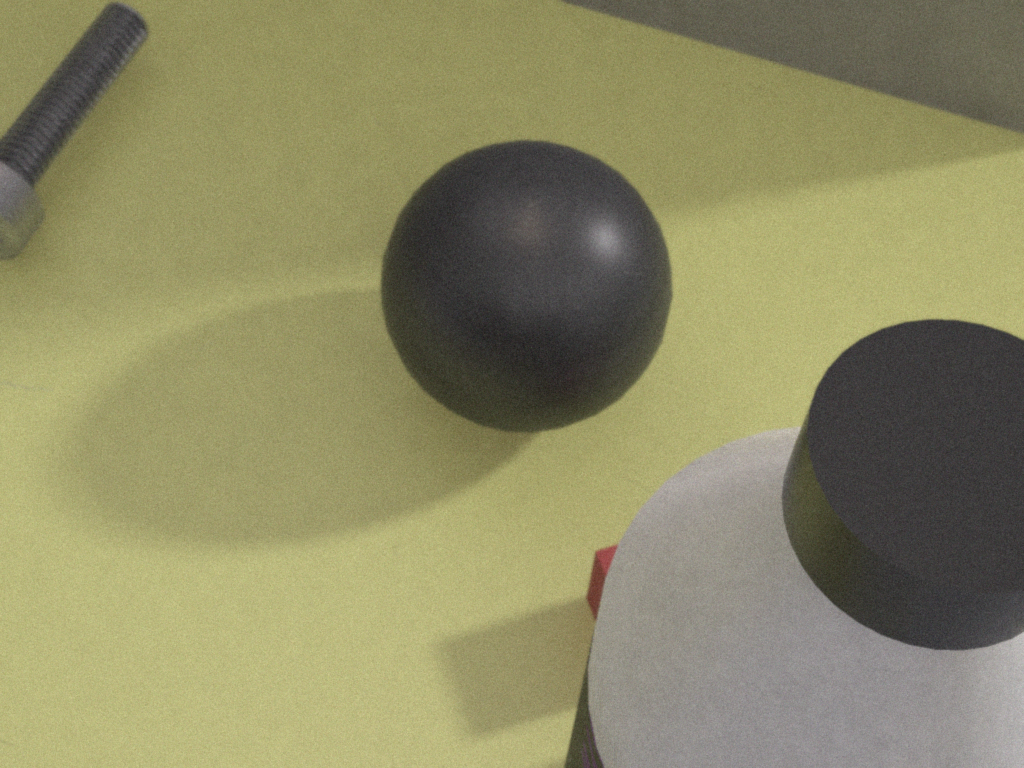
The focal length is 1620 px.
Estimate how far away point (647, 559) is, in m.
0.189
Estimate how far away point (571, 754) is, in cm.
22.7
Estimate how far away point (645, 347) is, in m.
0.302
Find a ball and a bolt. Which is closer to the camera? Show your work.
Ball: at (526, 286), depth ~ 28.6 cm
Bolt: at (61, 118), depth ~ 34.9 cm
Depths: 28.6 < 34.9
Answer: ball
